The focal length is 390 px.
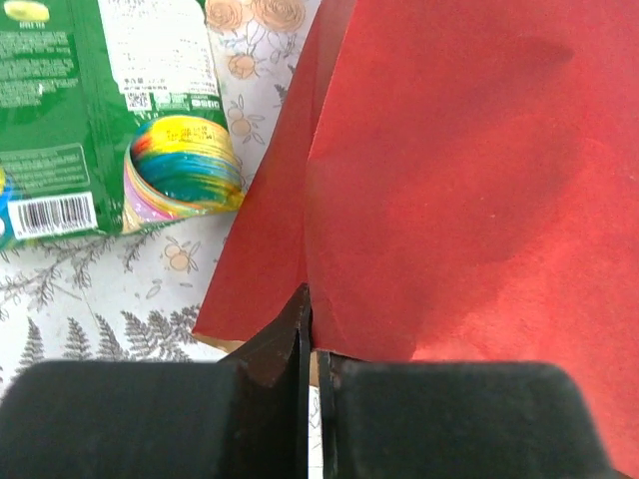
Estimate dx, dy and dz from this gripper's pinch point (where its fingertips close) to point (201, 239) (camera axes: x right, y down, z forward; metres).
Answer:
(-0.069, -0.021, 0.083)

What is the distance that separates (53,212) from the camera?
0.626 feet

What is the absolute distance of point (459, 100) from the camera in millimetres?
167

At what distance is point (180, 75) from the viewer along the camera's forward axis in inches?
8.51

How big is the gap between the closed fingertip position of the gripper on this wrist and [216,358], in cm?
10.6

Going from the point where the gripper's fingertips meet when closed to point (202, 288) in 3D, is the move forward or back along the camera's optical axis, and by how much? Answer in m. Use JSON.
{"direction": "forward", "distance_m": 0.078}

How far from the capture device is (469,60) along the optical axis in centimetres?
17.1

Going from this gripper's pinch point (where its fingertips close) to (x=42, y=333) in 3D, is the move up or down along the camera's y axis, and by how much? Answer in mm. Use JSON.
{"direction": "down", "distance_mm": 27}

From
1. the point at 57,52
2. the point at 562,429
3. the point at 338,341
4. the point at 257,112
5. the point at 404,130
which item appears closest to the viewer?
the point at 562,429

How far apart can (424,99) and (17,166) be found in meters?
0.196

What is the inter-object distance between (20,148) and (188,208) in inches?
3.28

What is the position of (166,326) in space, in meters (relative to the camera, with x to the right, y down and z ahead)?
(-0.088, 0.046, 0.218)

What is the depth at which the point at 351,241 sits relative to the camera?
0.148 meters

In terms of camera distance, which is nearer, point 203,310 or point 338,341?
point 338,341

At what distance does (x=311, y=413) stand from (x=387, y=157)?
16.0cm

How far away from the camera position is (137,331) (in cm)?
21.3

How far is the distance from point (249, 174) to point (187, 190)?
0.157 feet

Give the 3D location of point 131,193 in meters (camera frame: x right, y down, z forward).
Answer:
(-0.100, -0.027, 0.202)

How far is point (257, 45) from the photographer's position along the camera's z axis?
265mm

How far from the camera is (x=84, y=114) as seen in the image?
19.7 centimetres

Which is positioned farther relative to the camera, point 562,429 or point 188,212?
point 188,212

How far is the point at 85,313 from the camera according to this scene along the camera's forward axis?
0.206 metres

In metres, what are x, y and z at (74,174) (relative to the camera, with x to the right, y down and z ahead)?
(-0.125, -0.036, 0.194)

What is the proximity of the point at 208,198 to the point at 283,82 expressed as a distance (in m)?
0.107

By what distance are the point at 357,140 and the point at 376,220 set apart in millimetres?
38

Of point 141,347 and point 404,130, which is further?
point 141,347

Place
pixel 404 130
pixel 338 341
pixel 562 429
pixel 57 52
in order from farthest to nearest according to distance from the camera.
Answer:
pixel 57 52, pixel 404 130, pixel 338 341, pixel 562 429
